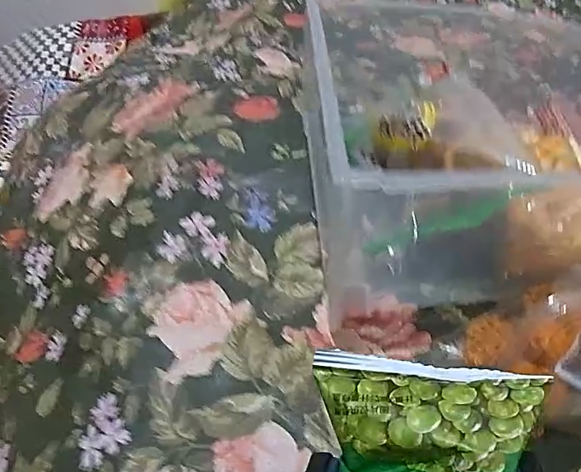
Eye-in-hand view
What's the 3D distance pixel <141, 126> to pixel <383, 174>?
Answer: 20.9 cm.
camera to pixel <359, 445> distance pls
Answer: 10.6 cm.
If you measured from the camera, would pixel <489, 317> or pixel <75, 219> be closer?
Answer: Pixel <489, 317>.
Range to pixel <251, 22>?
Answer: 49.3 cm.
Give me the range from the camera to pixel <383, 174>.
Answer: 14.8 cm.
